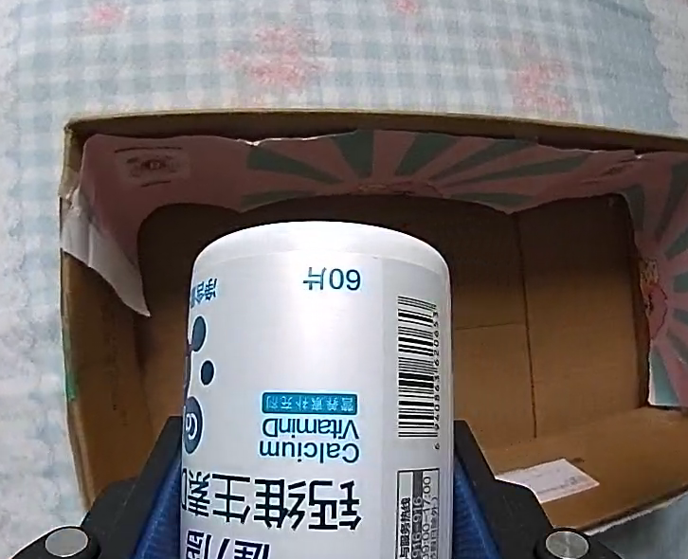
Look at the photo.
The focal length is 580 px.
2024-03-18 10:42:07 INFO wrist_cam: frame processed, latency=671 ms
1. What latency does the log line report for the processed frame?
671 ms
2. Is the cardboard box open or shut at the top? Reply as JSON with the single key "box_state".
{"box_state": "open"}
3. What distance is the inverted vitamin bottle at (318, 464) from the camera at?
0.079 metres.
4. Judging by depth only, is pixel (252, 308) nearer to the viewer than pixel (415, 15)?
Yes.
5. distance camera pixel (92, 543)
0.073 metres.
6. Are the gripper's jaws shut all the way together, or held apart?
Held apart, around an object
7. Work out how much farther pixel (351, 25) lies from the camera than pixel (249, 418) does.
0.230 metres.
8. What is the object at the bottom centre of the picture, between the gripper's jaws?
It is a white bottle of calcium and vitamin D tablets.
